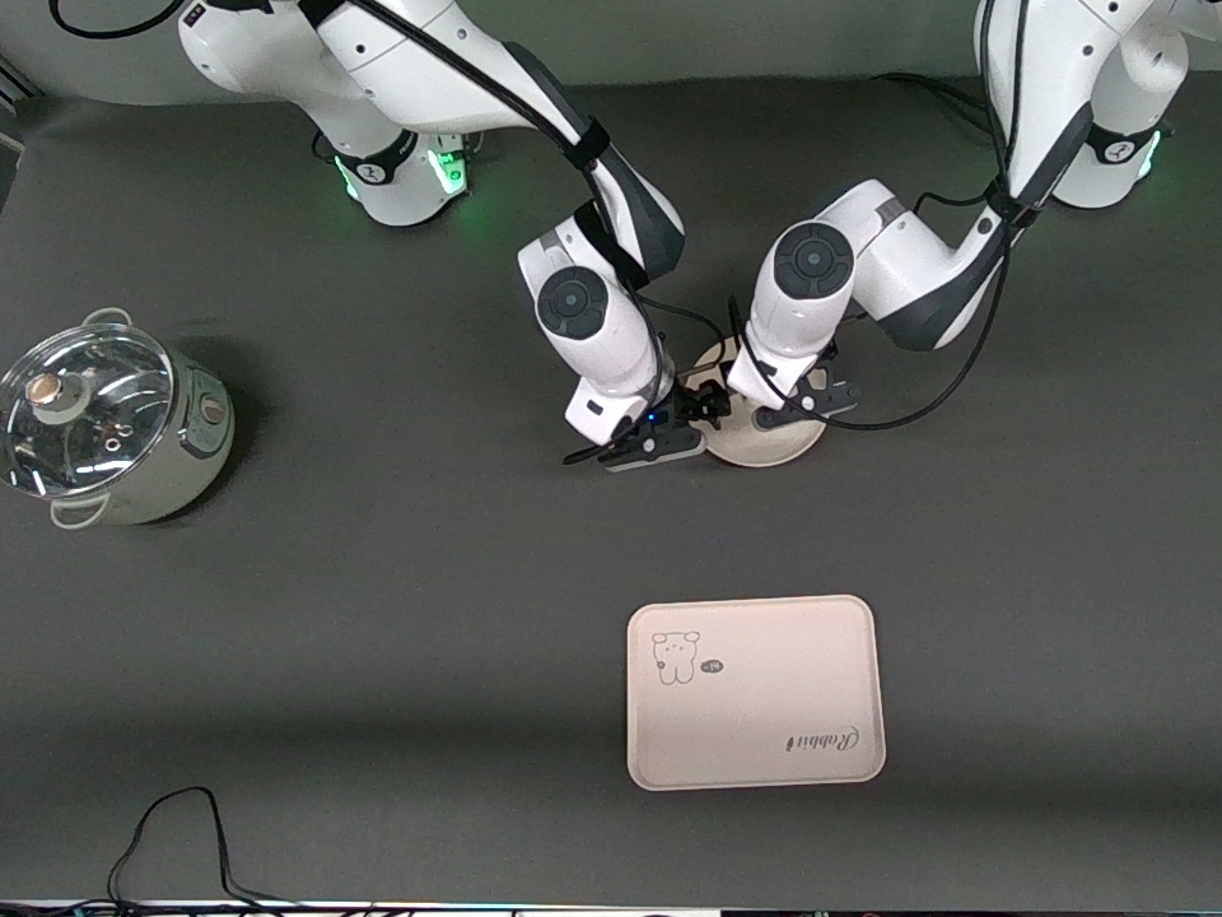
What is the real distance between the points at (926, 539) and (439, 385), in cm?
70.1
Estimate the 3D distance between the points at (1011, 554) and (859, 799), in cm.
35.5
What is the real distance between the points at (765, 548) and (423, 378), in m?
0.543
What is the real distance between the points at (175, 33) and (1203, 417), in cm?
131.7
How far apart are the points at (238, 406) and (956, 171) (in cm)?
110.2
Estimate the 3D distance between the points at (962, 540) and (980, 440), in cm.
14.3
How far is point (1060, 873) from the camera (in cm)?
92.7
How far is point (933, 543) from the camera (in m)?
1.062
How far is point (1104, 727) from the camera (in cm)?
97.3
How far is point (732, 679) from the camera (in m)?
1.013
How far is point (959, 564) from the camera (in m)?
1.053
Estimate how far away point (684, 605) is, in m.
1.044
